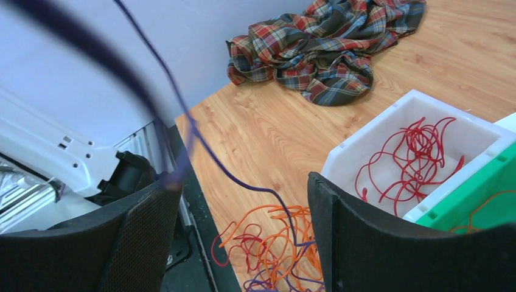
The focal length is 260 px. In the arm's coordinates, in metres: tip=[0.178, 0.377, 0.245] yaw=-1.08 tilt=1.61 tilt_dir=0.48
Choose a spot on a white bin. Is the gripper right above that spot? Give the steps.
White bin: at (475, 139)
Spot straight below the gripper: (320, 285)
Gap right in the image ≈ 0.201 m
Gap up in the image ≈ 0.110 m
Image right, in the arm's axes = (cos(yaw), sin(yaw)) = (cos(-1.08), sin(-1.08)) = (0.471, -0.882)
Image up, in the arm's axes = (-sin(yaw), cos(yaw)) = (0.882, 0.471)
Move = gap right · image right + gap up · image up = 0.201 · (0.471, -0.882) + 0.110 · (0.882, 0.471) = (0.192, -0.125) m
Goal = tip + move = (0.178, 0.377) + (0.192, -0.125) = (0.370, 0.252) m
Length of the move = √(0.192² + (-0.125)²) = 0.229 m
Lined up (within 0.02 m)? 0.229 ≥ 0.02, so no
